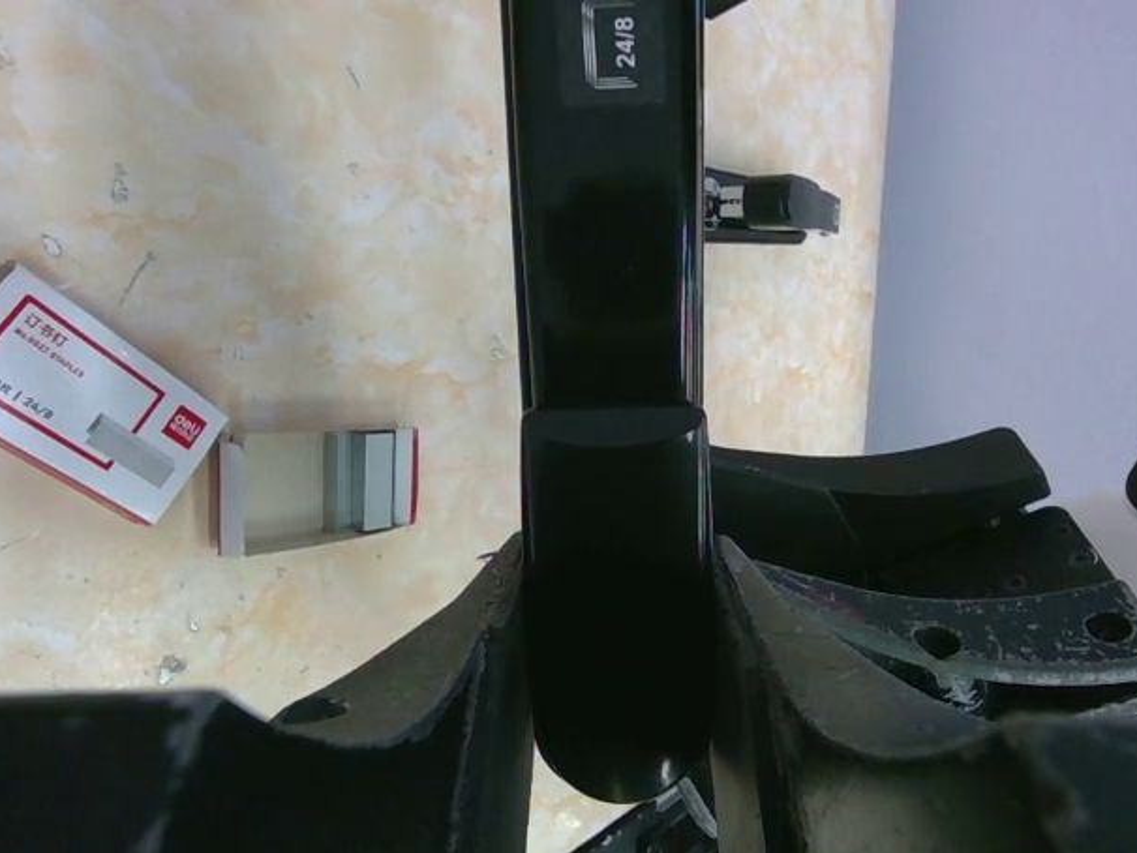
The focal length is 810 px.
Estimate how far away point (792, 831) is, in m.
0.077
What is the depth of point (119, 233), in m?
0.227
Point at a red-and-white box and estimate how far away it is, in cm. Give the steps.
Position in the image: (27, 370)
Edges: (21, 456), (111, 332)
Size in pixels = √((111 − 21)² + (456 − 332)²) = 153 px
Actual size ≈ 3.9 cm
Distance = focal length × actual size ÷ size in pixels = 810 × 3.9 ÷ 153 = 20.6 cm
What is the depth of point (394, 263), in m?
0.303
